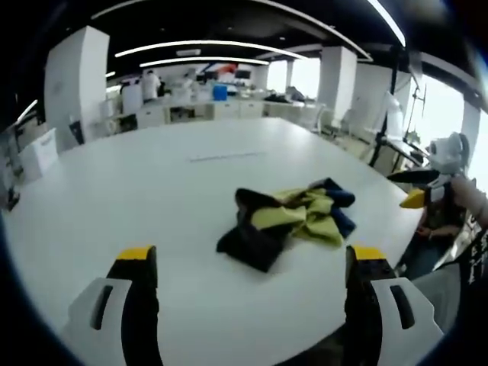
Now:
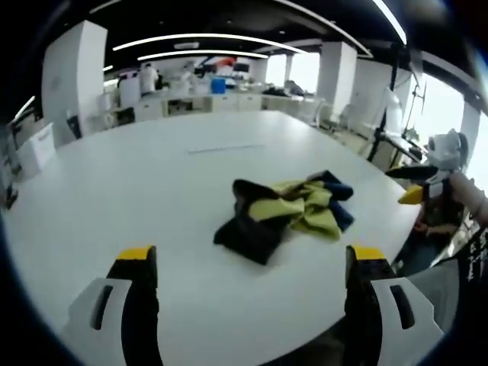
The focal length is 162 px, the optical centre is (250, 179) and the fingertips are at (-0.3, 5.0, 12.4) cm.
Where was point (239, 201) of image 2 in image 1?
[242, 210]
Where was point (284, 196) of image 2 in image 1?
[286, 204]
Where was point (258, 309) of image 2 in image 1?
[260, 315]
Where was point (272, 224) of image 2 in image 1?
[273, 233]
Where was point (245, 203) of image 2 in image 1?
[247, 212]
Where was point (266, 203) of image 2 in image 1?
[268, 211]
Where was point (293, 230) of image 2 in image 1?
[294, 238]
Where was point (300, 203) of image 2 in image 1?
[302, 211]
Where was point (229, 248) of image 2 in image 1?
[231, 257]
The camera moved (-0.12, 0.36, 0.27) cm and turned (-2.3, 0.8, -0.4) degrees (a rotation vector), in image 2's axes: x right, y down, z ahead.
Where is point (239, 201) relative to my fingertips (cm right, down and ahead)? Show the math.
In image 1: (242, 210)
Lens distortion: small
Corrected for the turn = (242, 210) rotated by (2.3, -0.8, 0.4) degrees = (240, 203)
Disparity in y = 203 - 201 = 2 px, too small to triangulate
Estimated depth: about 25.6 cm
Right of the camera = (x - centre x) * depth / focal length = (239 - 250) * 25.6 / 162 = -1.7 cm
Down from the camera = (y - centre y) * depth / focal length = (201 - 179) * 25.6 / 162 = 3.5 cm
Offset = (right, down, depth) - fingertips = (-1.7, 3.5, 25.6) - (-0.3, 5.0, 12.4) = (-1.4, -1.5, 13.2) cm
Would the fingertips close on that exact spot? no
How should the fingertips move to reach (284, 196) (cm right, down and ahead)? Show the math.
In image 1: (286, 204)
Lens distortion: small
Corrected for the turn = (286, 204) rotated by (2.3, -0.8, 0.4) degrees = (283, 198)
Disparity in y = 198 - 196 = 2 px, too small to triangulate
Estimated depth: about 30.9 cm
Right of the camera: about 6.7 cm
Down from the camera: about 3.2 cm
Offset = (right, down, depth) - fingertips = (6.7, 3.2, 30.9) - (-0.3, 5.0, 12.4) = (7.0, -1.8, 18.5) cm
Would the fingertips close on that exact spot? no
